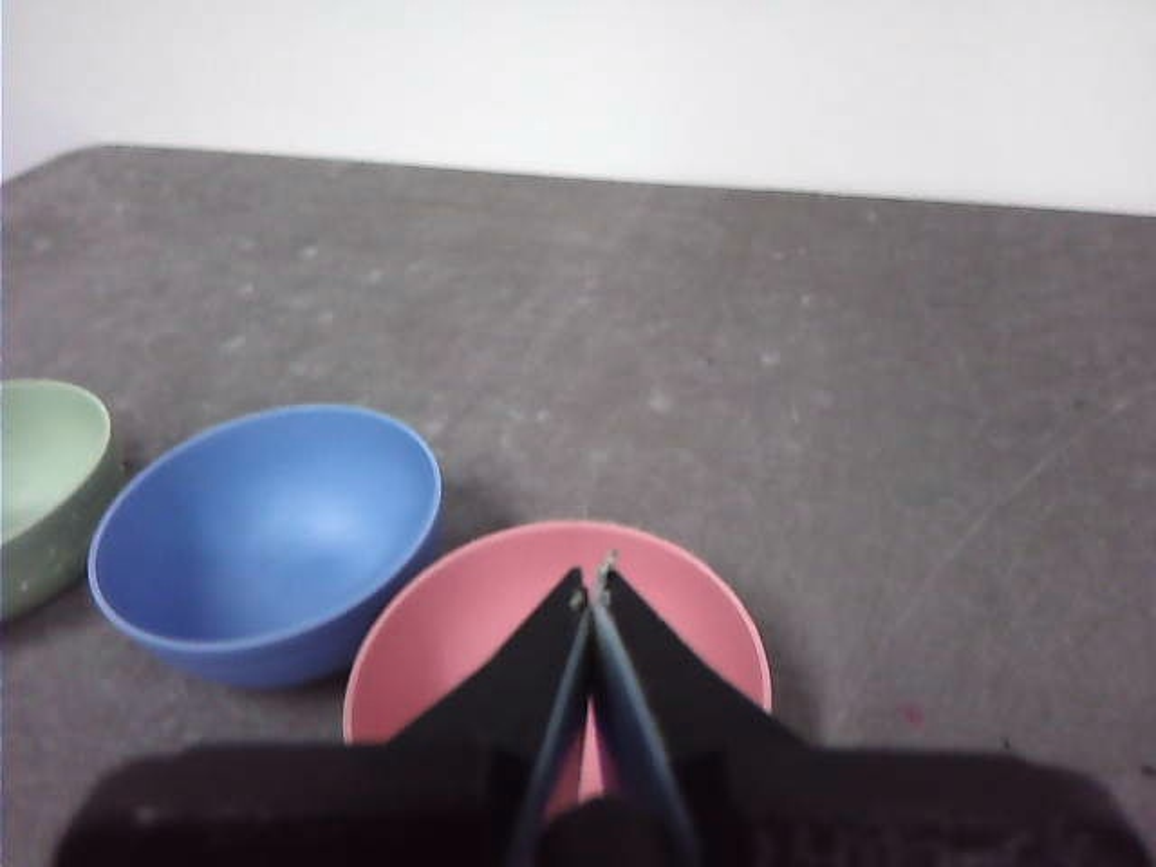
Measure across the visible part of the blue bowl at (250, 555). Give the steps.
True size ≈ 14.7 cm
Edges: (169, 661), (367, 410)
Size in pixels = √((367 - 169)² + (661 - 410)²) = 320 px
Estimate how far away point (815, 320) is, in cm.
59.1
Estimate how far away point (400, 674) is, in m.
0.314
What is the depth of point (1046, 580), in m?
0.403
